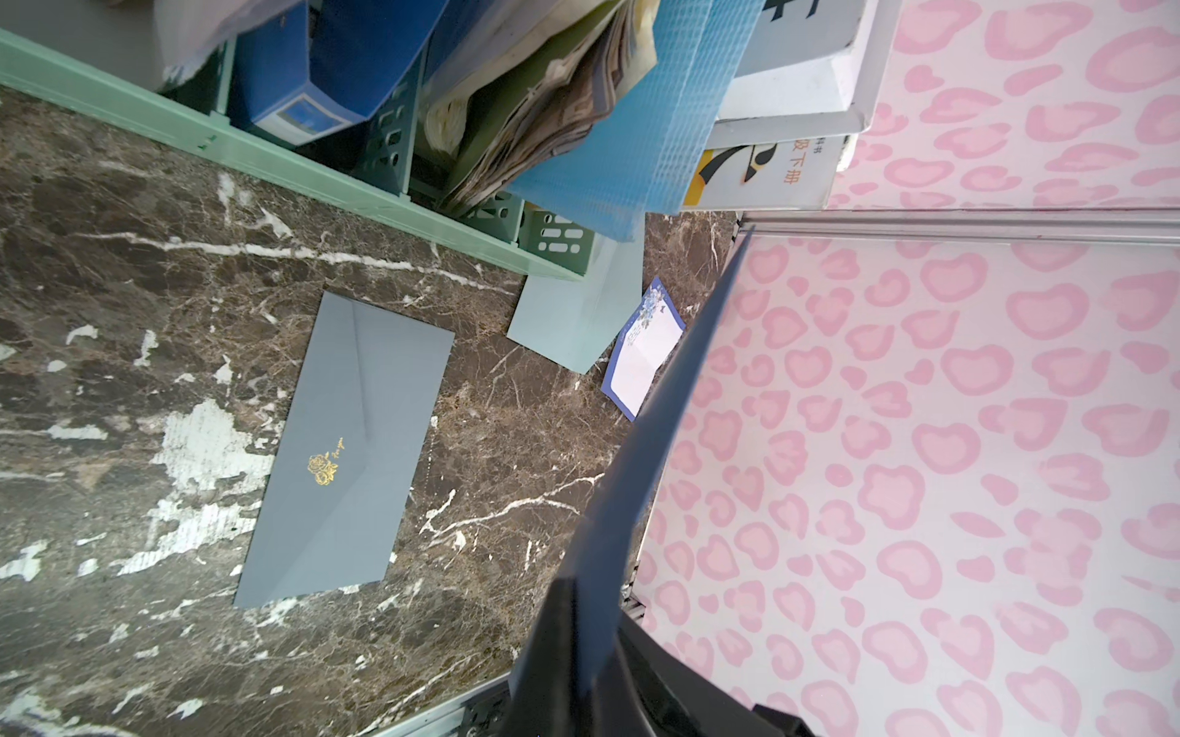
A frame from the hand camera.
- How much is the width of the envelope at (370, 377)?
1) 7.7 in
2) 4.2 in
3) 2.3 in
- 2)
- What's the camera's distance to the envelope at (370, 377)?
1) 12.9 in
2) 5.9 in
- 1)
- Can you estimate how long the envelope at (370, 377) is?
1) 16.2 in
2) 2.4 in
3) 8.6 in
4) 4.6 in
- 3)
